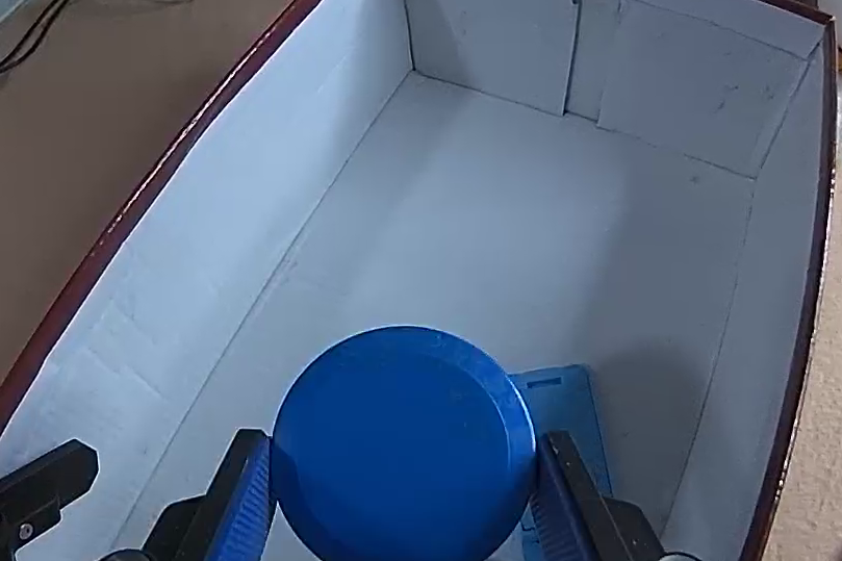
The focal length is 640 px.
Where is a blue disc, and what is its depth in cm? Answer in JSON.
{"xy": [406, 441], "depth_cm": 11.1}
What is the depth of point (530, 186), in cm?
28.4
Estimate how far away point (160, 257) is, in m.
0.20
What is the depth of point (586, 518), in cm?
9.0
